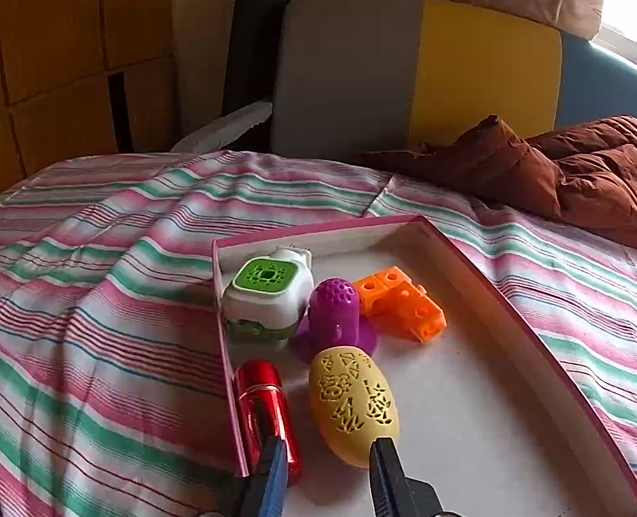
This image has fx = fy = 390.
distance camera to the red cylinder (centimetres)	18
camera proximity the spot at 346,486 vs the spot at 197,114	spot at 346,486
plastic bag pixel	Can't see any plastic bag
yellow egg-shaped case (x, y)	355,404
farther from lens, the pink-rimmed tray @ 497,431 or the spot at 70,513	pink-rimmed tray @ 497,431
